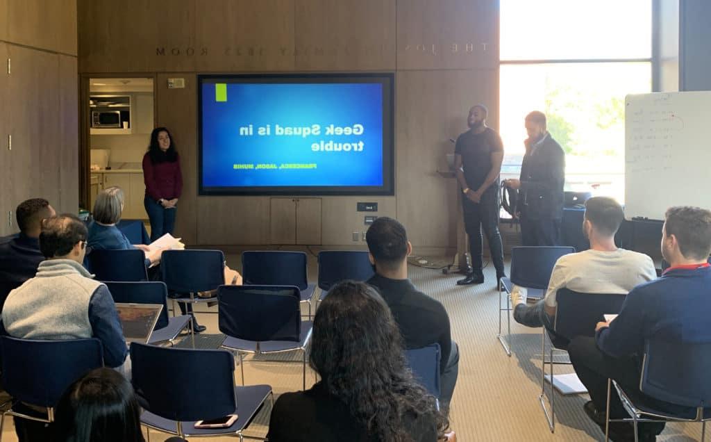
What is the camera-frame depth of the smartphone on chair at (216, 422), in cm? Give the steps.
Opposite edges: (194, 427), (237, 418)
Physical span across the view ≈ 17.5 cm
Span in pixels = √((237 - 194)² + (427 - 418)²) = 44 px
Focal length ≈ 650 px
Depth = focal length · physical span / span in pixels = 650 · 17.5 / 44 = 258.5 cm
